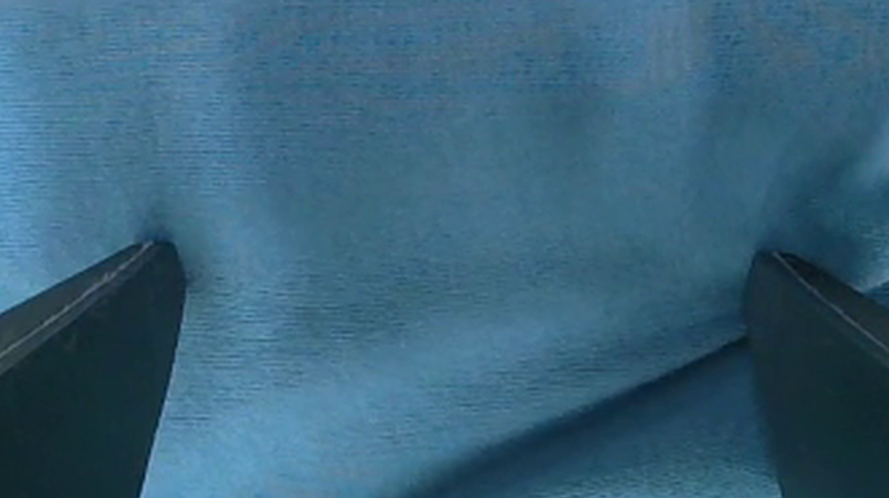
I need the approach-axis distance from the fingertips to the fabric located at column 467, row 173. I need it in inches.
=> roughly 0.5 in
